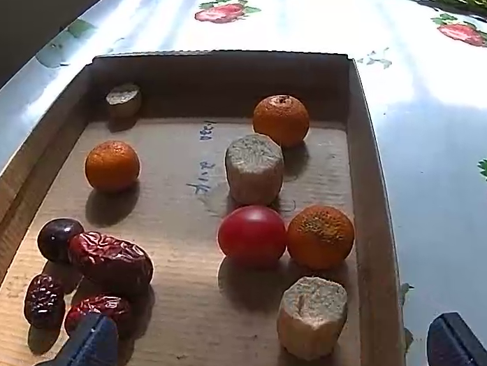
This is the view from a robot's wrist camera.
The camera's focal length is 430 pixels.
### What does the tomato measure across? Don't use digits.
three centimetres

### For the log: distance between the cardboard tray at (373,173) and the tomato at (252,234)? Don't use digits.
seven centimetres

